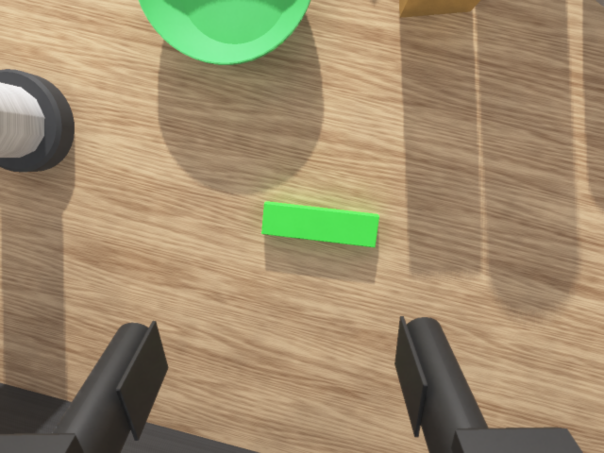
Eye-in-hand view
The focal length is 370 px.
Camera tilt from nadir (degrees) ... 11 deg
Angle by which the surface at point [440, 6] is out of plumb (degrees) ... 0 deg
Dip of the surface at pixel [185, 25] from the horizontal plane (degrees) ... 38 deg
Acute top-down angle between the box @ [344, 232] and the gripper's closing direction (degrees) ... 8 deg
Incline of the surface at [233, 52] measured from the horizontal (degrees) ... 41 deg
